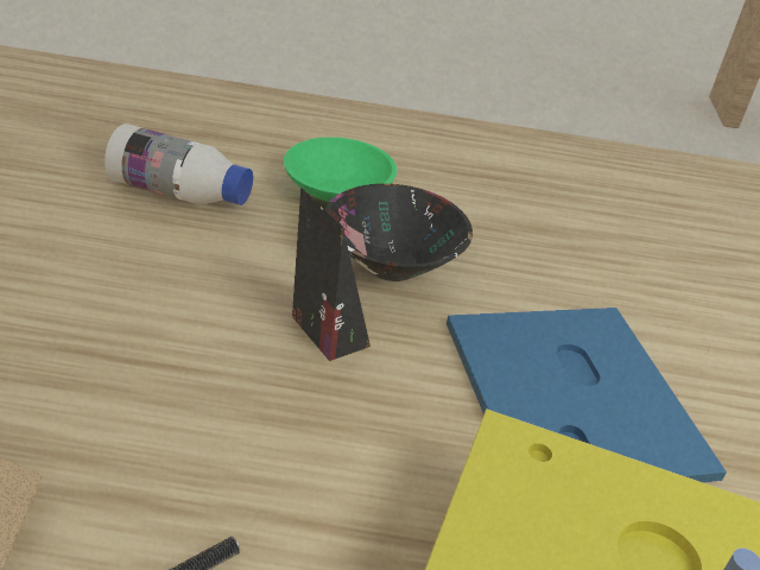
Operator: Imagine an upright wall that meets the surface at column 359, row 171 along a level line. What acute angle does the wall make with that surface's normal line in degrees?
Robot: 36°
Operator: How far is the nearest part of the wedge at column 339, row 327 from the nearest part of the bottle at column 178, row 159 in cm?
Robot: 12 centimetres
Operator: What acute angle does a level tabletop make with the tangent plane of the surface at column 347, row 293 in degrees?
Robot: 90°
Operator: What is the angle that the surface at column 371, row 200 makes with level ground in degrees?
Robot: 51°
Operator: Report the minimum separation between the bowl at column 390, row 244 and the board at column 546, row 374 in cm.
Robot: 3 centimetres
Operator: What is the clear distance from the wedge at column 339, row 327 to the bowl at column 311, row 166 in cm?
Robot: 11 centimetres
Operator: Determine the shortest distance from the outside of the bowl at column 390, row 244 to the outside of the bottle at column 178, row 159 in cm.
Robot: 8 centimetres
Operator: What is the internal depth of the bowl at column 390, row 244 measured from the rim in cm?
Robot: 4 centimetres
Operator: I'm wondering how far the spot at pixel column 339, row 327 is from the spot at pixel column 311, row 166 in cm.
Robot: 23 centimetres
